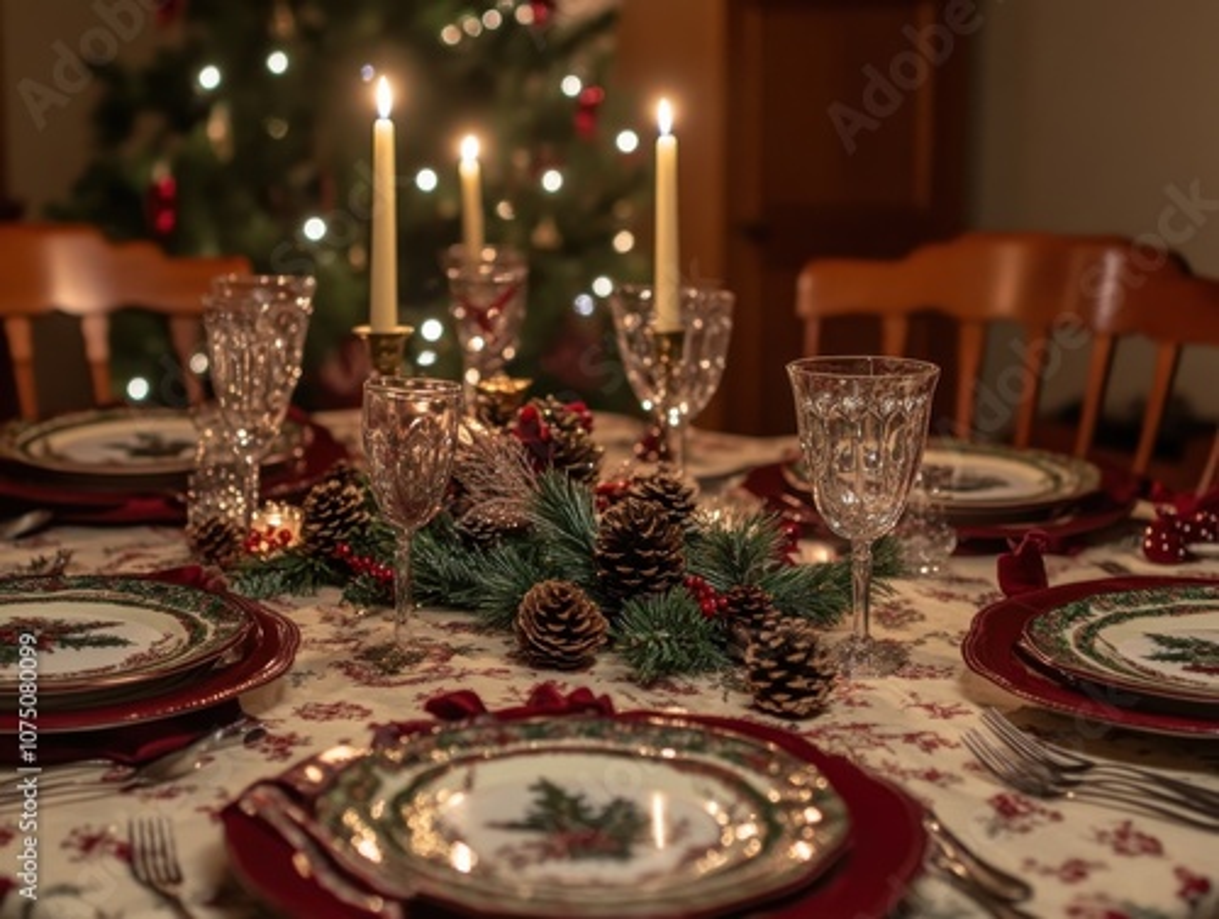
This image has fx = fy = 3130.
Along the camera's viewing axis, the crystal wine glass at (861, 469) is 1.80 meters out.
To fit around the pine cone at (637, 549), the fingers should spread 0.05 meters.
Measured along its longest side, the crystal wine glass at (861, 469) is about 0.18 meters.
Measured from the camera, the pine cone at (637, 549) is 1.85 meters away.
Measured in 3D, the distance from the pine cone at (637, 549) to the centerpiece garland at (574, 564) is 0.05 meters.
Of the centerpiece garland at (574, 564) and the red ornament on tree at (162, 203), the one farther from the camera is the red ornament on tree.
